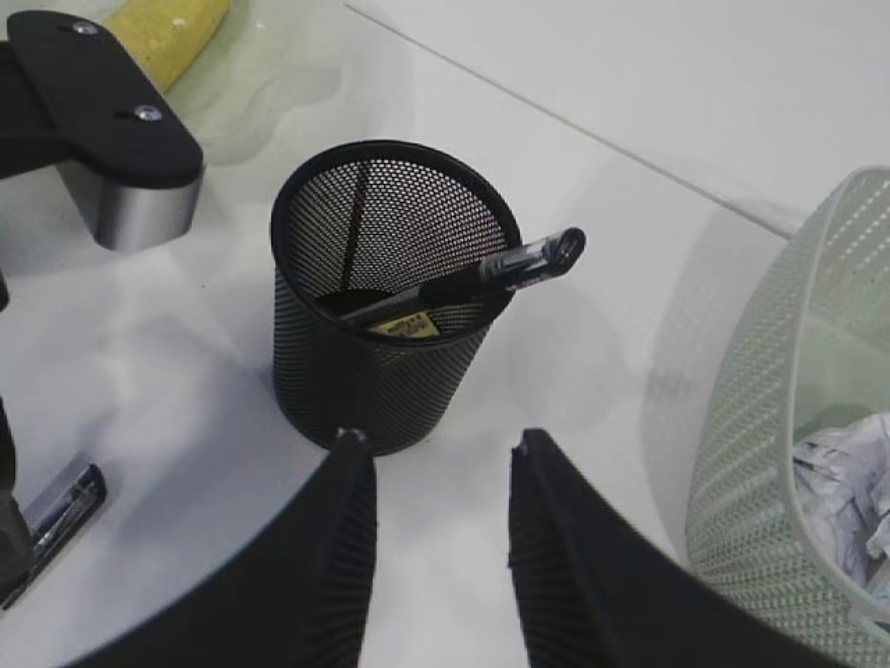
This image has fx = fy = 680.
1. If a hook dragged the crumpled waste paper seen at (x=848, y=480) horizontally until it reached the nearer side edge of the picture, would it move left or right?
right
2. A person stands in front of the camera, facing it. Which of their hands, right or left, is farther from the yellow banana seen at (x=170, y=29)?
left
